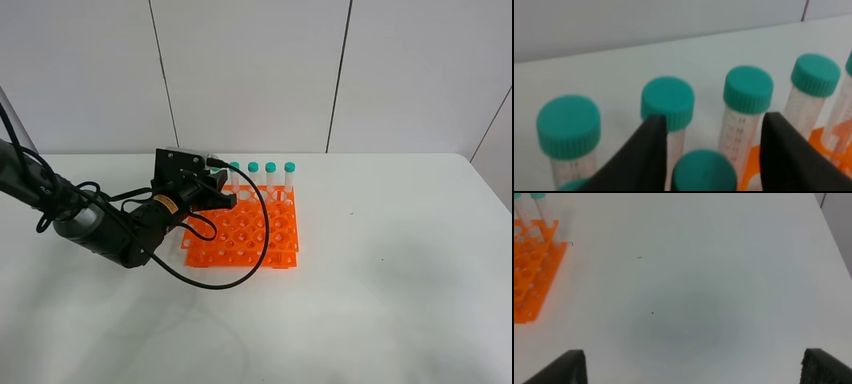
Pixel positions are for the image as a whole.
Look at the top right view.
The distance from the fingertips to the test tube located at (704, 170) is 3 centimeters.
